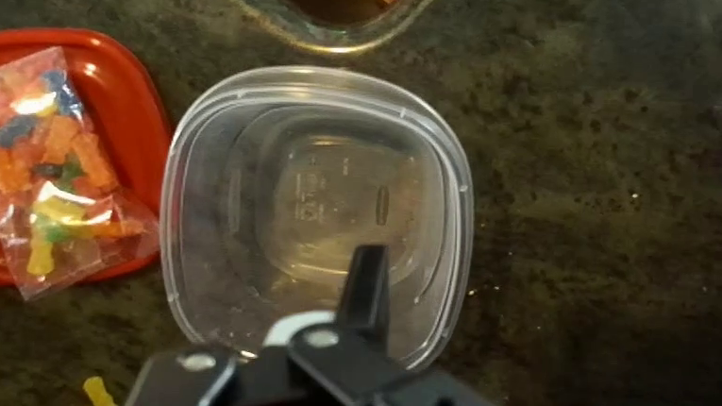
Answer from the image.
1. Camera distance of the bag near (36, 160), in millimeters? Leave out the unit.
426
2. 300 mm: is the container near (317, 198) farther than that from the camera?
yes
3. How far away from the viewer does the red lid near (115, 85) sit, in millimeters? Leave out the unit.
431
4. Judge whether point (608, 1) lies more than 700 mm away from the camera.
no
5. Give me the depth of point (139, 132). (in millimeters) Leave out the unit.
437
6. So which is further, point (372, 105) or point (596, 348)?
point (596, 348)
7. distance from camera to point (477, 153), in millimeters? Leave out the unit.
415
